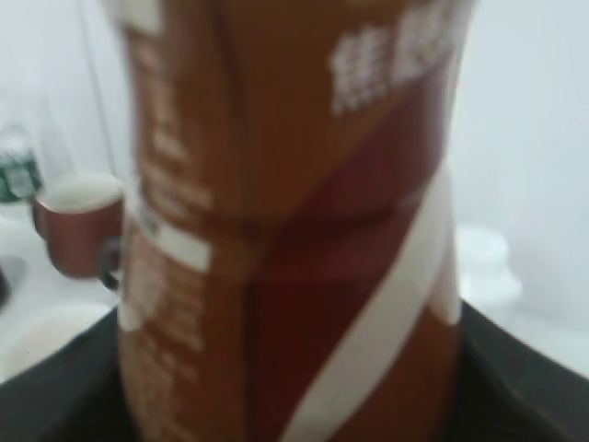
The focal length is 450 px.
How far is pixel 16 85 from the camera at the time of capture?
61.9 centimetres

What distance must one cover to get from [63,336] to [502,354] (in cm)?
47.5

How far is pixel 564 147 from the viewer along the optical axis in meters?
0.373

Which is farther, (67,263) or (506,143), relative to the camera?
(67,263)

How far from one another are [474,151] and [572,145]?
0.074m

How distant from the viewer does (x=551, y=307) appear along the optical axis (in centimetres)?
44.4

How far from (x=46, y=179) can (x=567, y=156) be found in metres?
0.576

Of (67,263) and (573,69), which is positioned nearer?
(573,69)

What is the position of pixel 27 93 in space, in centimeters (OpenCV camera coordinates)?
(-36.5, -15.0, 61.7)

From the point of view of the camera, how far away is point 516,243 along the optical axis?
1.402ft

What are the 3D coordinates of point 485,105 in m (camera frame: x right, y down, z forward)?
(0.158, -0.083, 0.379)

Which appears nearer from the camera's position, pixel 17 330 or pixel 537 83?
pixel 537 83

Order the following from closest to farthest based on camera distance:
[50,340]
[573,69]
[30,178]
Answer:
[573,69] < [50,340] < [30,178]

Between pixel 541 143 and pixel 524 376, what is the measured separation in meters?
0.358

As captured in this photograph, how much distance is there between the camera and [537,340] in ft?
1.408

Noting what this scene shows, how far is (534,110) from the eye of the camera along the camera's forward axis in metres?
0.367

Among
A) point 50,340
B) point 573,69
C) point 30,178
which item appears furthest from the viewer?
point 30,178

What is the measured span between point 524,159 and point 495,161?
0.022 m

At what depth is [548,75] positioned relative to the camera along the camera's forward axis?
352mm

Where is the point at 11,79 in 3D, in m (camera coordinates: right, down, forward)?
(-0.387, -0.169, 0.618)

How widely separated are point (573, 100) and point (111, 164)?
0.535m

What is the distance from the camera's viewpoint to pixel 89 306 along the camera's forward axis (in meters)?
0.490

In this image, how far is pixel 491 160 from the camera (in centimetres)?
39.9
